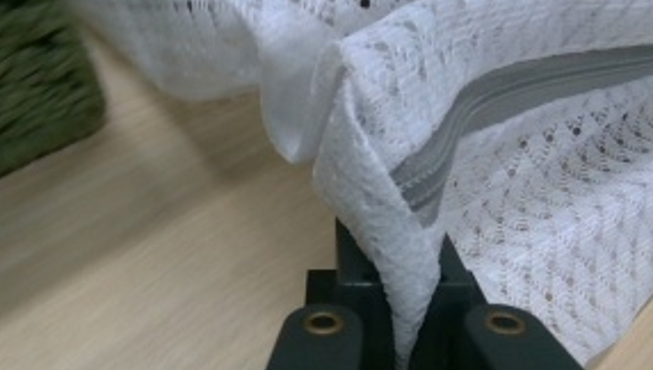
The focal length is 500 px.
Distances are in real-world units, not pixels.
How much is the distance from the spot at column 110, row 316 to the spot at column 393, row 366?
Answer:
6.9 cm
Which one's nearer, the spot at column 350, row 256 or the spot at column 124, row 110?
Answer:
the spot at column 350, row 256
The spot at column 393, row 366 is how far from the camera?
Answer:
8.1 cm
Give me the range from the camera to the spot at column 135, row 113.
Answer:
14.8 cm
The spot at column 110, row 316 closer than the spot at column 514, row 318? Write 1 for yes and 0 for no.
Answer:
0
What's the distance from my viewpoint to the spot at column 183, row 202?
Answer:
13.3 cm
